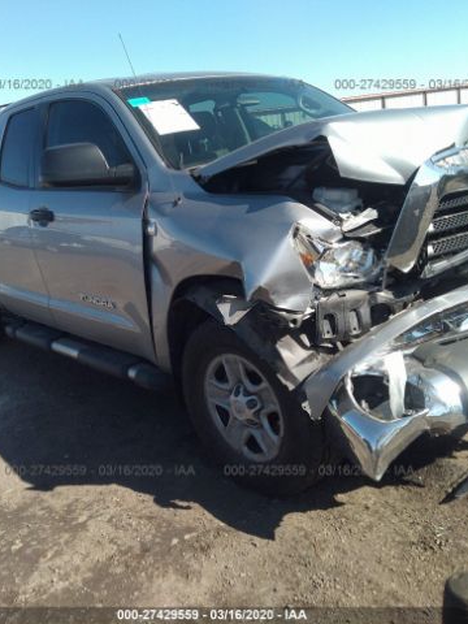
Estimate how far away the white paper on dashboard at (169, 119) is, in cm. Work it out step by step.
Opposite edges: (138, 105), (200, 128)
Real size ≈ 36.6 cm
Size in the image = √((200 - 138)² + (128 - 105)²) = 66 px
Focal length ≈ 650 px
Depth = focal length × real size / size in the image = 650 × 36.6 / 66 = 360.5 cm
